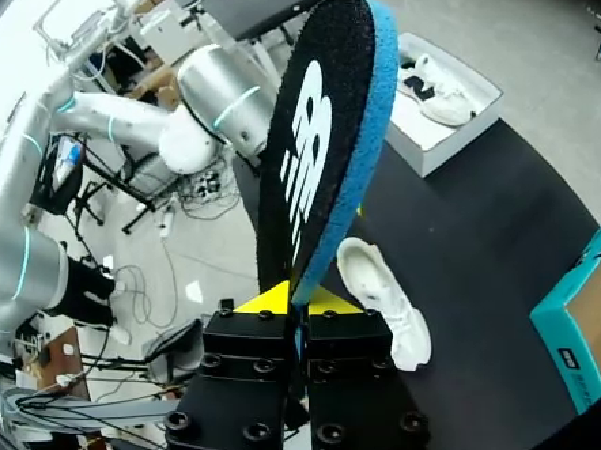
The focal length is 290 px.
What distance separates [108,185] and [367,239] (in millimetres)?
2723

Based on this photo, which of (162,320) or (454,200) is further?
(162,320)

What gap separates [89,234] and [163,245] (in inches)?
47.86

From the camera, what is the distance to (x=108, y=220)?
2.243 meters

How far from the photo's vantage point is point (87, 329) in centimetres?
184.8

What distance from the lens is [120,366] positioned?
1130mm

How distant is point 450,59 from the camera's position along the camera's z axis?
593 millimetres

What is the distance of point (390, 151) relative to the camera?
673 millimetres

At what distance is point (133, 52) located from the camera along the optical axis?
318.8 centimetres

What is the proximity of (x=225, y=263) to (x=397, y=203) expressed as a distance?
4.092 ft

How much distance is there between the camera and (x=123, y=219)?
84.68 inches

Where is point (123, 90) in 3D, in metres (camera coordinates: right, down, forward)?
(-2.560, -1.816, 3.201)

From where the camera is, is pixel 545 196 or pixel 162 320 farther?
pixel 162 320

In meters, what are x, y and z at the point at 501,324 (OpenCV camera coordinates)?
(0.393, 0.216, 0.447)

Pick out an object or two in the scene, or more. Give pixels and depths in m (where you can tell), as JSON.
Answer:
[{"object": "insole", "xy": [322, 140]}, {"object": "shoe", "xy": [386, 299], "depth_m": 0.471}]

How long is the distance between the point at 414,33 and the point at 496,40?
2.446ft

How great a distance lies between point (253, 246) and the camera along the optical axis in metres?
1.625

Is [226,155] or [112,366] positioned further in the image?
[226,155]
